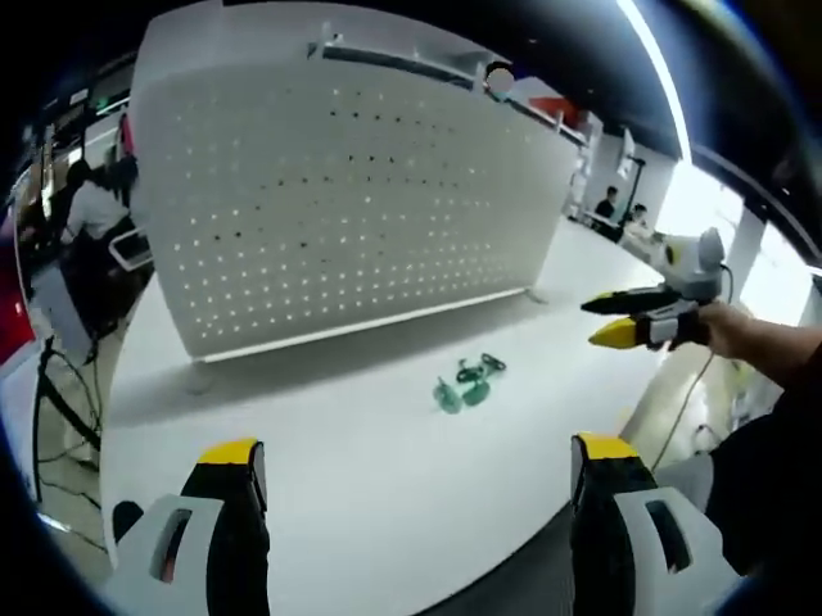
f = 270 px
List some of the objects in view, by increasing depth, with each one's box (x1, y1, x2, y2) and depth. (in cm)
- white perforated board: [130, 60, 577, 357], 25.4 cm
- green plastic clip: [456, 359, 485, 384], 37.5 cm
- green plastic clip: [480, 353, 507, 375], 40.8 cm

